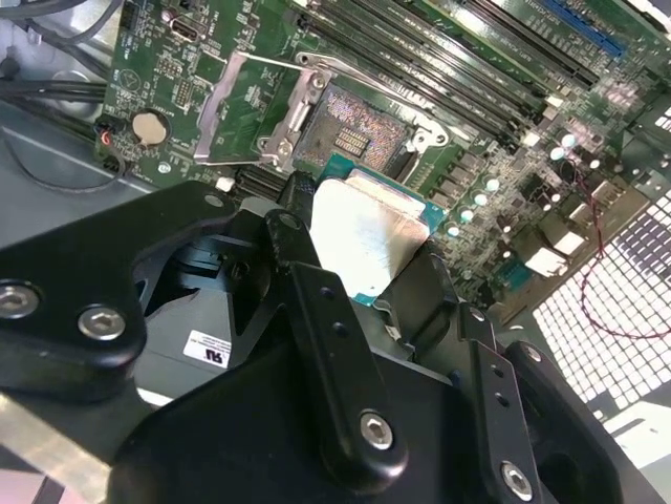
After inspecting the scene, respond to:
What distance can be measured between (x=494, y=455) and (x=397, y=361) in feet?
0.088

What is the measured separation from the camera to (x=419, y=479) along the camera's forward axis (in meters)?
0.066

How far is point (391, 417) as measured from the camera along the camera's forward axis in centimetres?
6.5

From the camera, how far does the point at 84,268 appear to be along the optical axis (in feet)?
0.220

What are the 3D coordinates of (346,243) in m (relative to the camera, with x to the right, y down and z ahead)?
(0.005, -0.002, 0.145)

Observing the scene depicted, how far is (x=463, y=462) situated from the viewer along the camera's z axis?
72 millimetres

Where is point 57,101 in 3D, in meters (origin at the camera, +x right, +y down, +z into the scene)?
(-0.176, -0.095, 0.262)

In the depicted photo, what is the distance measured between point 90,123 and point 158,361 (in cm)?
17.8

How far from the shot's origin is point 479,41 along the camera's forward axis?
0.220 meters

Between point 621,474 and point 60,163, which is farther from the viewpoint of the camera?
point 60,163

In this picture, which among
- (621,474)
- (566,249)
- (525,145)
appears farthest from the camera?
(566,249)

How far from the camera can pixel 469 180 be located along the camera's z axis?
0.270 m

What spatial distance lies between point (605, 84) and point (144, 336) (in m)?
0.273

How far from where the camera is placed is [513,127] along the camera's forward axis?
0.797 ft

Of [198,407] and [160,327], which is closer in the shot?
[198,407]

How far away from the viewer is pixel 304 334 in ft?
0.248

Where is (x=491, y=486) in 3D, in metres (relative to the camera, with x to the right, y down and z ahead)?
(0.024, 0.037, 0.064)

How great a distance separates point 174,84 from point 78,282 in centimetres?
21.0

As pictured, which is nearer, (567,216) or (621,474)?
(621,474)

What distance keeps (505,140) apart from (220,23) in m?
0.174

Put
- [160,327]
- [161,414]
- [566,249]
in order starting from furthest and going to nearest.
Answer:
1. [566,249]
2. [160,327]
3. [161,414]

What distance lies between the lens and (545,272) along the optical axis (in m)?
0.276

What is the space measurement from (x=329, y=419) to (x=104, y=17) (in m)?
0.216
